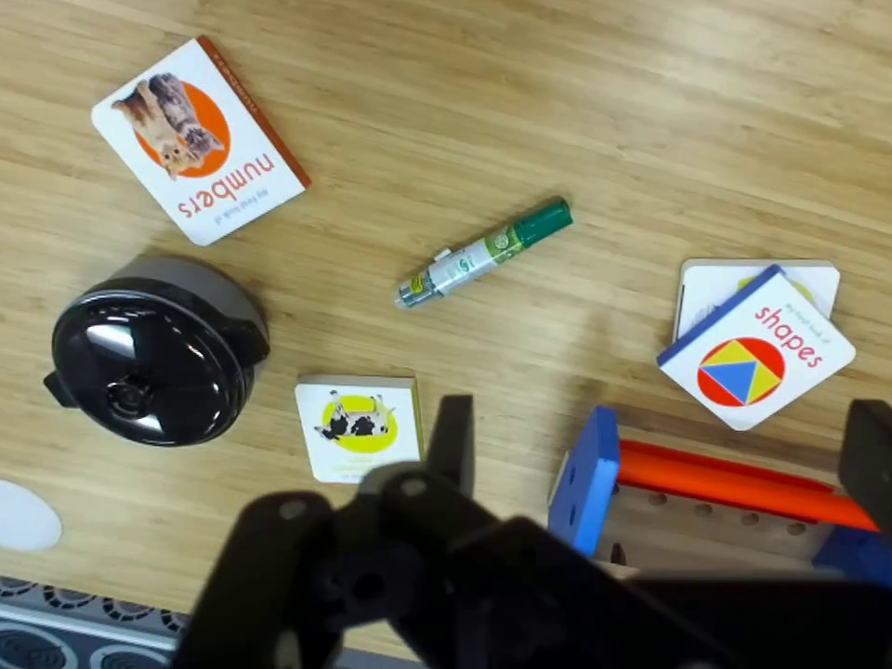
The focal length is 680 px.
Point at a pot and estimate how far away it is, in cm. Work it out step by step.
Location: (162, 333)
Endpoints: (115, 433), (200, 263)
Span in the image = √((200 - 115)² + (433 - 263)²) = 190 px
True span ≈ 12.9 cm
Distance from the camera = focal length · true span / span in the image = 680 · 12.9 / 190 = 46.2 cm
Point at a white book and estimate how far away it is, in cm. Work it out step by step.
Location: (360, 412)
Endpoints: (303, 429), (420, 429)
Span in the image = 420 - 303 = 117 px
True span ≈ 9.6 cm
Distance from the camera = focal length · true span / span in the image = 680 · 9.6 / 117 = 55.8 cm
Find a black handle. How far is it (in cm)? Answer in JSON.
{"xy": [55, 386], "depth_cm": 49.0}
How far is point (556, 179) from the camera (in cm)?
43.8
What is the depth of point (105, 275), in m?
0.492
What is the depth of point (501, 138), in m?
0.426
